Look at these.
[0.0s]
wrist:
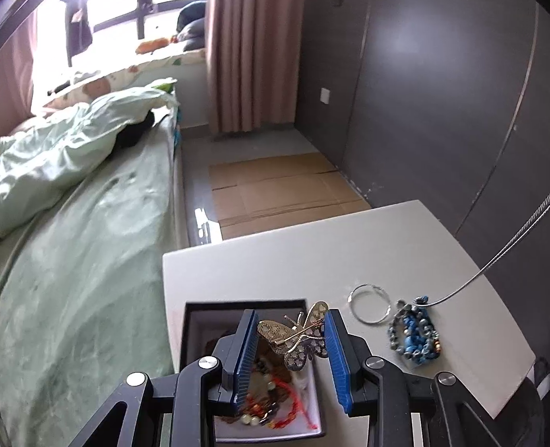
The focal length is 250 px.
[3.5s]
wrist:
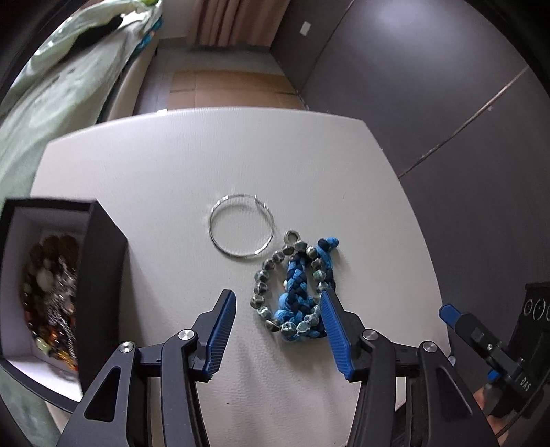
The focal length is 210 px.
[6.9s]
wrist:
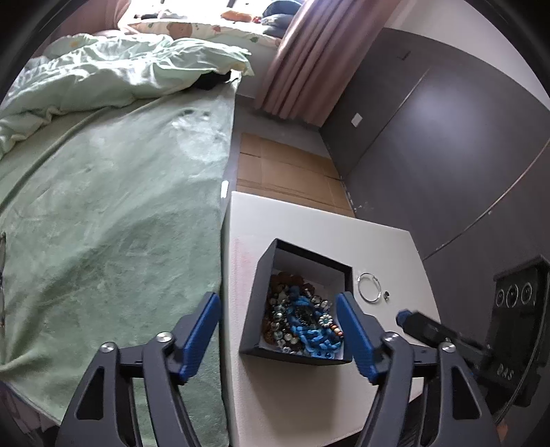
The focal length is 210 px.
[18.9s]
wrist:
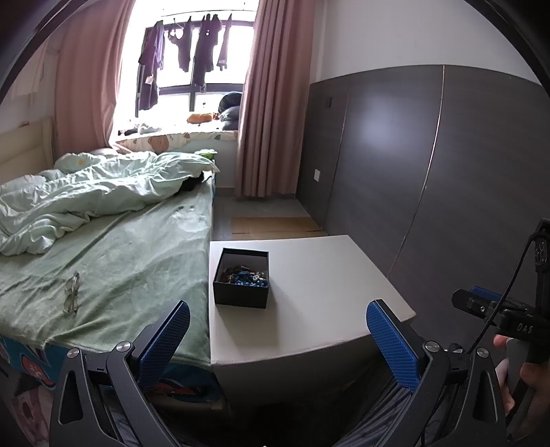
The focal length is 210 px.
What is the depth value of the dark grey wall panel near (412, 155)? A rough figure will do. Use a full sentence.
Looking through the camera, the dark grey wall panel near (412, 155) is about 72 centimeters away.
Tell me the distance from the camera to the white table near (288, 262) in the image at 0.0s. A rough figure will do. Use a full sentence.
The range from the camera to the white table near (288, 262) in the image at 0.0s is 30 centimeters.
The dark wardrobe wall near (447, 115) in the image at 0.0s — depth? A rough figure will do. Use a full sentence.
The dark wardrobe wall near (447, 115) in the image at 0.0s sits 58 centimeters from the camera.
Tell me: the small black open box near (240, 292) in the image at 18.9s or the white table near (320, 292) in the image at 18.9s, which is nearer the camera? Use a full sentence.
For the small black open box near (240, 292) in the image at 18.9s versus the white table near (320, 292) in the image at 18.9s, closer to the camera is the small black open box.
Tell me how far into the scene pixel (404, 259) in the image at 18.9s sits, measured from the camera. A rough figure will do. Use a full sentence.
Pixel (404, 259) in the image at 18.9s appears at a camera distance of 83 centimeters.
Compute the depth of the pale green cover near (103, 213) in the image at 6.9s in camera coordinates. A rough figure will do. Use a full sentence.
The pale green cover near (103, 213) in the image at 6.9s sits 21 centimeters from the camera.
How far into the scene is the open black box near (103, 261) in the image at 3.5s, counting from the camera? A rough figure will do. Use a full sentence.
From the look of it, the open black box near (103, 261) in the image at 3.5s is 9 centimeters from the camera.
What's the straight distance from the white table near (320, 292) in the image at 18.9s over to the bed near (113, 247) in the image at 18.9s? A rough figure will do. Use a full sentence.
The direct distance between the white table near (320, 292) in the image at 18.9s and the bed near (113, 247) in the image at 18.9s works out to 58 centimeters.
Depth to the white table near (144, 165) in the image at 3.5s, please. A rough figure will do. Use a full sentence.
The distance between the lens and the white table near (144, 165) in the image at 3.5s is 15 centimeters.
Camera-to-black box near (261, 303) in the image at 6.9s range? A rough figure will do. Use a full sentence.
Looking through the camera, the black box near (261, 303) in the image at 6.9s is about 19 centimeters away.
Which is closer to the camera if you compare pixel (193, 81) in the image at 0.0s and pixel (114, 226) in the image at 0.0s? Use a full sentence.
Of pixel (114, 226) in the image at 0.0s and pixel (193, 81) in the image at 0.0s, the one nearer the lens is pixel (114, 226) in the image at 0.0s.
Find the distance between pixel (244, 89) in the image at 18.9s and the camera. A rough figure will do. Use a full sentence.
Pixel (244, 89) in the image at 18.9s has a depth from the camera of 144 centimeters.
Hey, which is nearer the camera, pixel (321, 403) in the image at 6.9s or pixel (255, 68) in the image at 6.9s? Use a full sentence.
In the depth comparison of pixel (321, 403) in the image at 6.9s and pixel (255, 68) in the image at 6.9s, the closer one is pixel (321, 403) in the image at 6.9s.
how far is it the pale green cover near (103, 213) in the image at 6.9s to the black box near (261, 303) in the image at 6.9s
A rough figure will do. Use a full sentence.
A straight line from the pale green cover near (103, 213) in the image at 6.9s to the black box near (261, 303) in the image at 6.9s would be 23 centimeters long.
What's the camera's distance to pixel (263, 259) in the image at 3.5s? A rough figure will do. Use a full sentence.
From the look of it, pixel (263, 259) in the image at 3.5s is 16 centimeters from the camera.
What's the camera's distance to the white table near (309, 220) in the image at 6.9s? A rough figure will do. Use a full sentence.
Looking through the camera, the white table near (309, 220) in the image at 6.9s is about 35 centimeters away.
